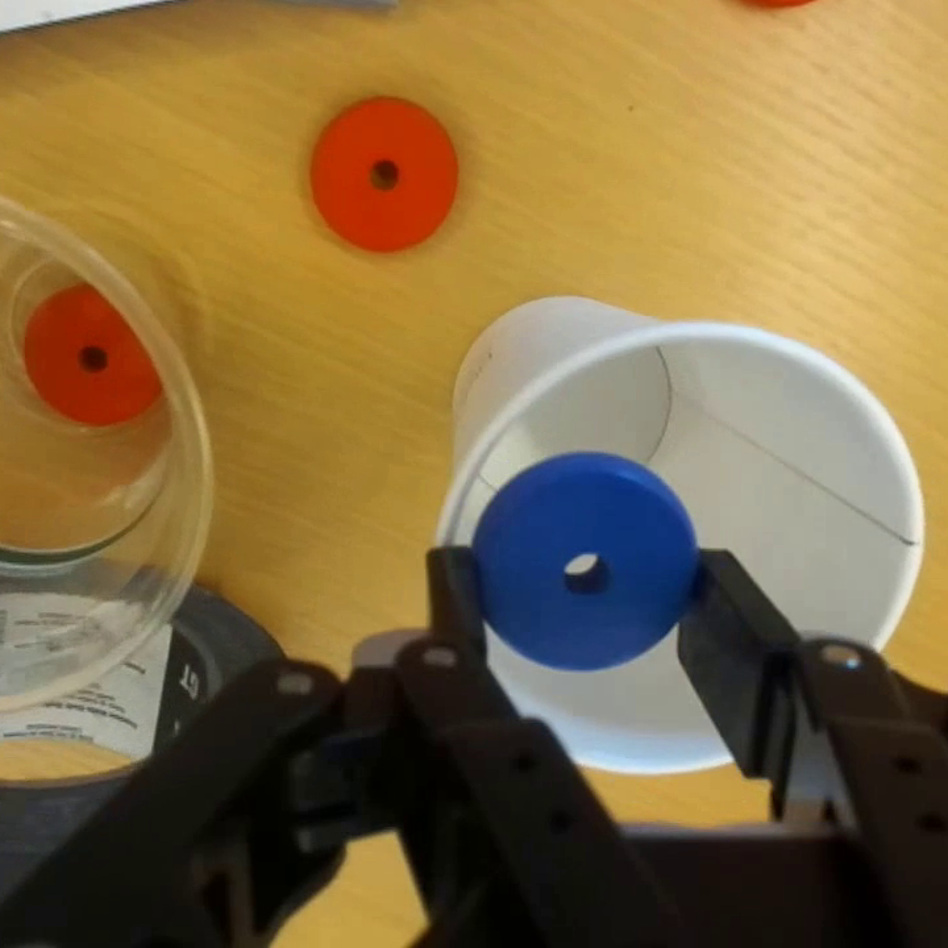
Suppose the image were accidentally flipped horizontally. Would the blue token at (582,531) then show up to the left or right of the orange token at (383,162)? left
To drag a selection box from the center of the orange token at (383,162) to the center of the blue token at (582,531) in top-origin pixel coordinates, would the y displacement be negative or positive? positive
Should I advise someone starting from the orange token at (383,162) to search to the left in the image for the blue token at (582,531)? no
